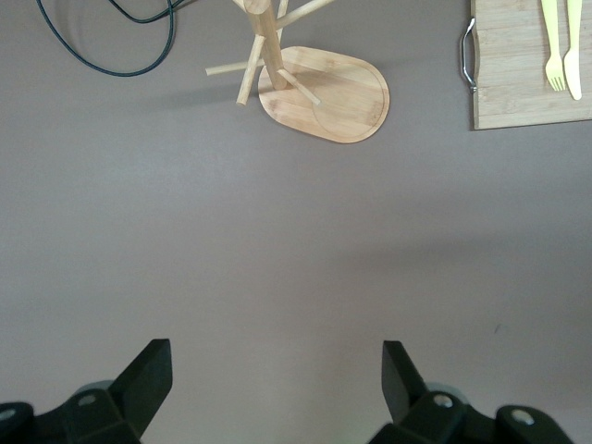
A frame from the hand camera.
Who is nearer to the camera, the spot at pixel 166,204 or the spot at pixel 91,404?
The spot at pixel 91,404 is in front.
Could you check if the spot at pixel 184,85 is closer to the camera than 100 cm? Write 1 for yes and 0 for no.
1
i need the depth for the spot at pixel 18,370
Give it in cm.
The depth is 67.2 cm.
